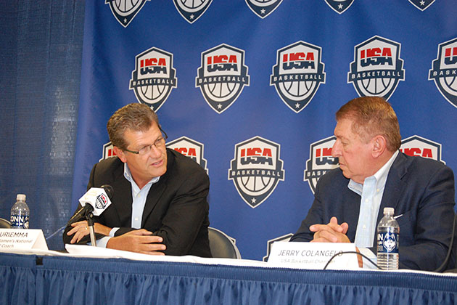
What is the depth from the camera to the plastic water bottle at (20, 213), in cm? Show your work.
Opposite edges: (21, 193), (19, 228)
Actual size parallel to the image plane ≈ 22.7 cm
Size in pixels = √((21 - 19)² + (228 - 193)²) = 35 px
Focal length ≈ 1010 px
Depth = focal length · actual size / size in pixels = 1010 · 22.7 / 35 = 655.1 cm
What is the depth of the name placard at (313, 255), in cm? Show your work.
Opposite edges: (269, 255), (357, 257)
Actual size parallel to the image plane ≈ 32.6 cm
Size in pixels = √((357 - 269)² + (257 - 255)²) = 88 px
Depth = focal length · actual size / size in pixels = 1010 · 32.6 / 88 = 374.2 cm
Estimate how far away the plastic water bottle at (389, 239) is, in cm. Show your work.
Opposite edges: (387, 207), (387, 270)
Actual size parallel to the image plane ≈ 27.2 cm
Size in pixels = 270 - 207 = 63 px
Depth = focal length · actual size / size in pixels = 1010 · 27.2 / 63 = 436.1 cm
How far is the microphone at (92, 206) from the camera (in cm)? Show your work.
Opposite edges: (67, 227), (109, 185)
Actual size parallel to the image plane ≈ 29.2 cm
Size in pixels = √((109 - 67)² + (227 - 185)²) = 59 px
Depth = focal length · actual size / size in pixels = 1010 · 29.2 / 59 = 499.9 cm
